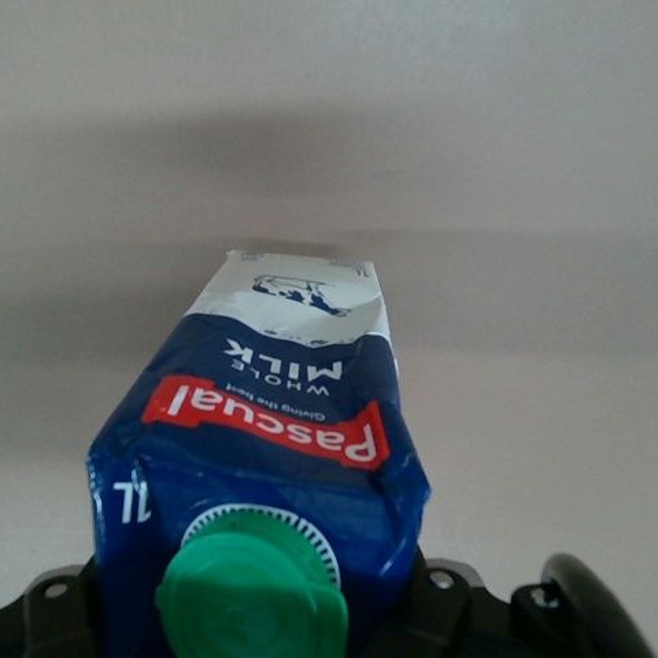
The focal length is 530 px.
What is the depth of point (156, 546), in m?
0.10
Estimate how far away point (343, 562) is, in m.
0.10
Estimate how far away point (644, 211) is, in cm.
30.7
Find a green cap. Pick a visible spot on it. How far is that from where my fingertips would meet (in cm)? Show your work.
Where the fingertips would meet: at (264, 524), depth ≈ 16.4 cm
Green cap: at (252, 599), depth ≈ 9.4 cm
Forward = object depth - fingertip depth = 9.4 - 16.4 = -7.0 cm
Right of the fingertips ≈ 0.3 cm
Down from the fingertips ≈ -1.2 cm
Total distance = √(forward² + right² + down²) = √((-7.0)² + 0.3² + (-1.2)²) = 7.1 cm
